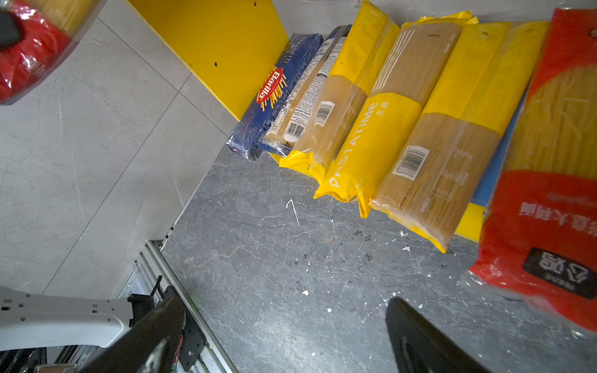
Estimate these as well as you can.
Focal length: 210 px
gripper to the yellow-ended spaghetti bag located at (423,45): go left or go right? Answer in JSON.
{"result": "right"}

how far forward must the claw go to be level with the yellow-ended spaghetti bag located at (423,45)
Use cm. Answer in JSON.
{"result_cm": 27.7}

